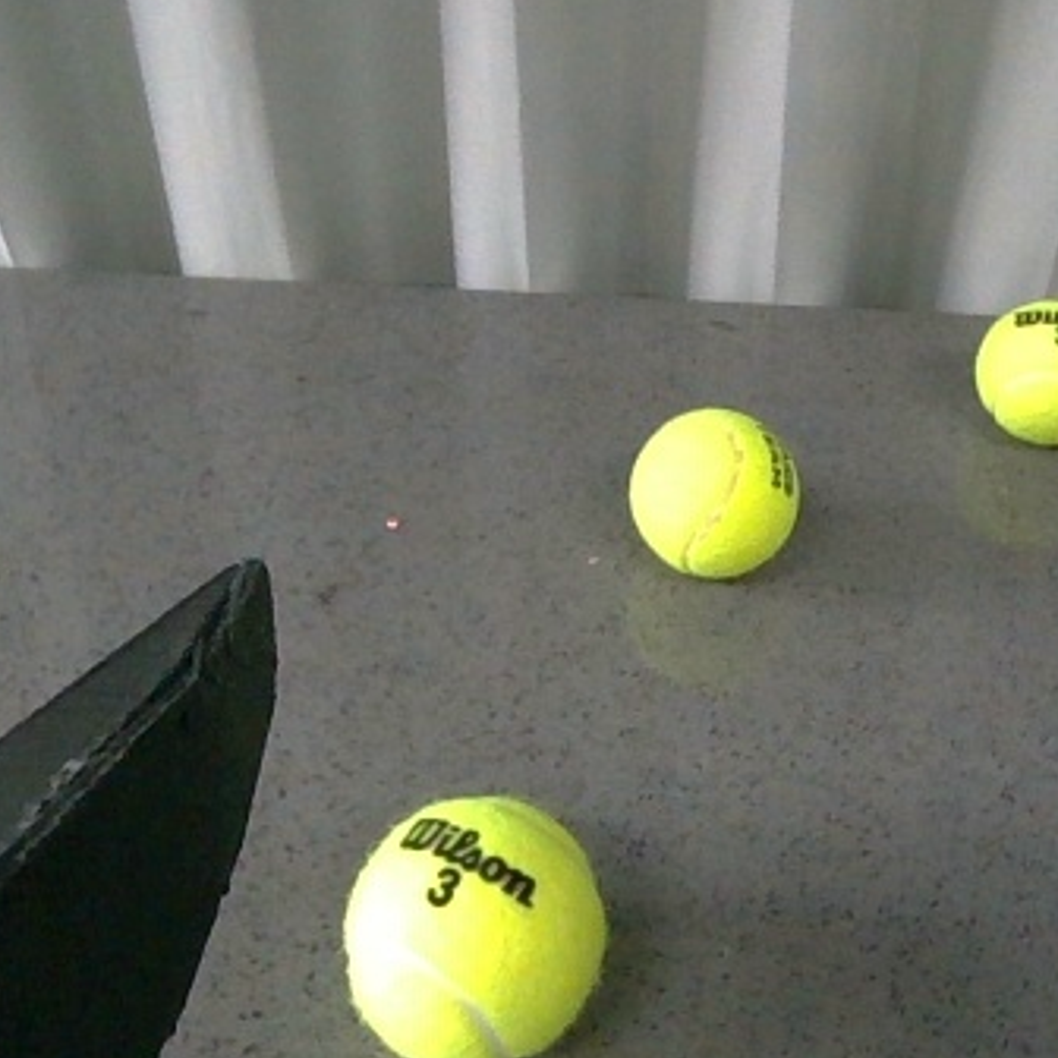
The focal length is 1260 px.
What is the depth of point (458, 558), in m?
0.507
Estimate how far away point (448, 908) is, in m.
0.309
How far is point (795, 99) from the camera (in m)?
0.634
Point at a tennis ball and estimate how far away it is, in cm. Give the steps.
Pixel: (470, 924)
Edge pixels: (344, 936), (606, 936)
Apparent size = 606 - 344 = 262 px
Physical size ≈ 6.7 cm
Distance from the camera = focal length · physical size / apparent size = 1260 · 6.7 / 262 = 32.2 cm
